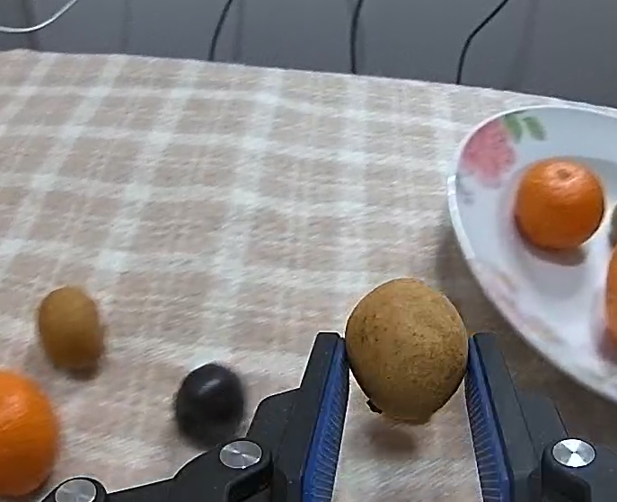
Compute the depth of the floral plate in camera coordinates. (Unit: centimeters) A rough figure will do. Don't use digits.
eighteen centimetres
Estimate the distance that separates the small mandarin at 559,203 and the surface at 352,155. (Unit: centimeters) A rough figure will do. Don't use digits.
ten centimetres
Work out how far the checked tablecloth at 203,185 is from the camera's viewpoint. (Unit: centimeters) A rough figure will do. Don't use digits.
twenty-four centimetres
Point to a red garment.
not in view
